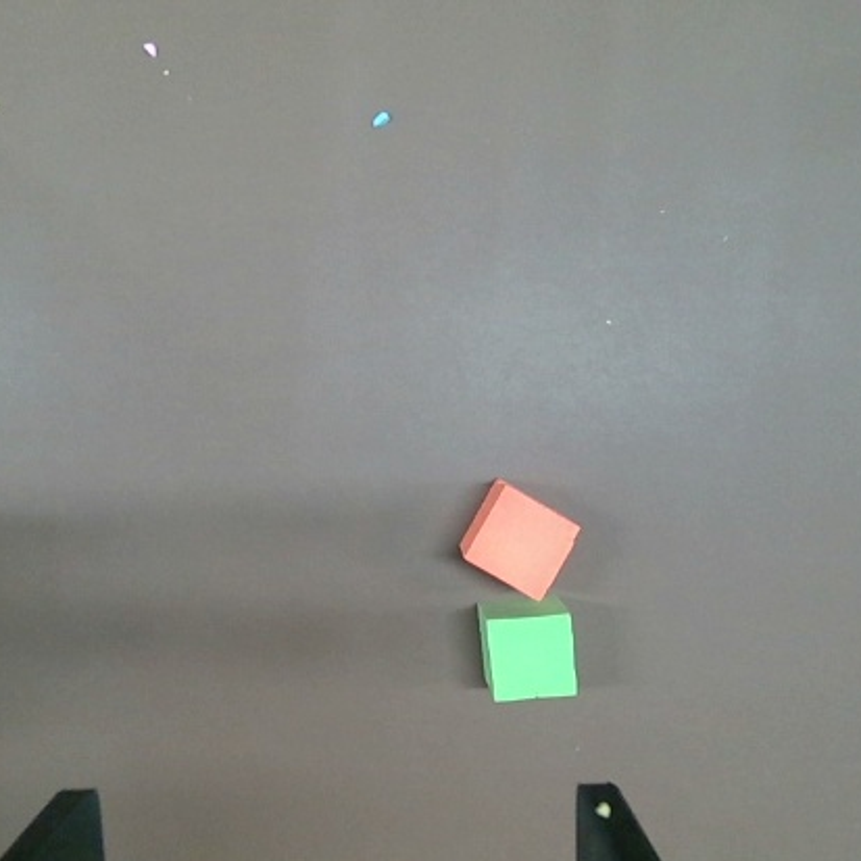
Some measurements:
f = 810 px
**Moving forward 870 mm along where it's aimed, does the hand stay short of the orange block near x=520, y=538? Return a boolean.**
false

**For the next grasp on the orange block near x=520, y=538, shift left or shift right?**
right

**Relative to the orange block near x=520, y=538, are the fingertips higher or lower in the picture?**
lower

